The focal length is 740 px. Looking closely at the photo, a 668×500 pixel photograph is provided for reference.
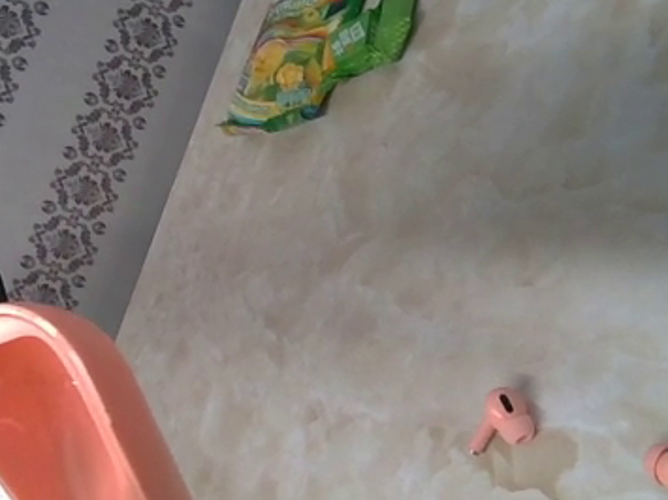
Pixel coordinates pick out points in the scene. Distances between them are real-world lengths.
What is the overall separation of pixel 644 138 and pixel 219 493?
30.9 centimetres

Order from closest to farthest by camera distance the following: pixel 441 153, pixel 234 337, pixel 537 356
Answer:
1. pixel 537 356
2. pixel 441 153
3. pixel 234 337

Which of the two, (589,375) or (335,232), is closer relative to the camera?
(589,375)

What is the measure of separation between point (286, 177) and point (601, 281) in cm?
28.9

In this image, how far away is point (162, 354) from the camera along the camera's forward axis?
606 millimetres

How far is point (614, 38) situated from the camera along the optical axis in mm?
344

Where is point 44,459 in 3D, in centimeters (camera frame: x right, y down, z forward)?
(-3.6, 2.6, 8.7)

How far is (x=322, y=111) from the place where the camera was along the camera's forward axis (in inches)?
21.08

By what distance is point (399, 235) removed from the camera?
0.410 m

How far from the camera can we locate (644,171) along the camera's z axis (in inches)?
11.91

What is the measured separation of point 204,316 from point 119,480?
1.630 feet

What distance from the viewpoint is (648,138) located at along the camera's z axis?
1.009 ft

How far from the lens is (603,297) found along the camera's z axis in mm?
293

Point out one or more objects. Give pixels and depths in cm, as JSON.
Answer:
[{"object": "lid", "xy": [87, 457], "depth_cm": 8.3}]

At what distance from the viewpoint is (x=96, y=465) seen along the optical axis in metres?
0.082

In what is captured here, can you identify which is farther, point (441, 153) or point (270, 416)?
point (270, 416)

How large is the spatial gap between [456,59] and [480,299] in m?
0.155

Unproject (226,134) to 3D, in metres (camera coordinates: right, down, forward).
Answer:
(-0.092, -0.098, 0.632)
